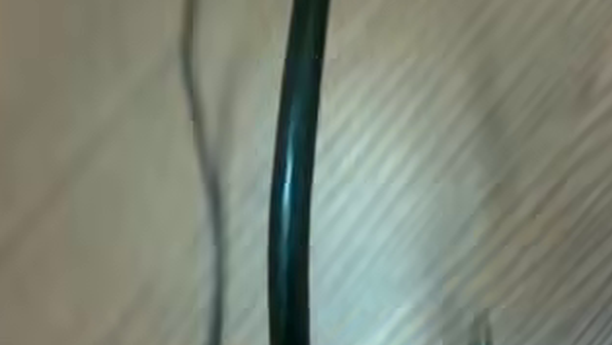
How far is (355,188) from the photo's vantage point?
13.84 inches

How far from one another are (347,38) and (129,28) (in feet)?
0.44

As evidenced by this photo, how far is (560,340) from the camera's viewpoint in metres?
0.33

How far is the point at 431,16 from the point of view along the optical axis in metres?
0.35

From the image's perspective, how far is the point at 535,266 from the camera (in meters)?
0.33

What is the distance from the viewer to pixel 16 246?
15.51 inches

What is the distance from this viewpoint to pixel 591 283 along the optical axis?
324 mm

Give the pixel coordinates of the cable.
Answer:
(293, 102)

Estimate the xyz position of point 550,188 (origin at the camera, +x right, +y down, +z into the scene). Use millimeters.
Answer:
(128, 8, 330)

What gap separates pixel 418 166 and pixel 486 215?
44 mm

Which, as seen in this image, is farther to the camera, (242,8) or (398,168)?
(242,8)

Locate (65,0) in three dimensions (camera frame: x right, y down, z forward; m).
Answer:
(-0.151, -0.108, 0.395)

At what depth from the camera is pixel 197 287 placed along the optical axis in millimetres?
368

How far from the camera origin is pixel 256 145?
365mm

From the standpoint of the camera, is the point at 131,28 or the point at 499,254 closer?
the point at 499,254

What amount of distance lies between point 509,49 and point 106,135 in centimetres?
24.0

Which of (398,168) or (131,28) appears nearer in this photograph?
(398,168)

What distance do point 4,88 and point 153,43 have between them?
104mm
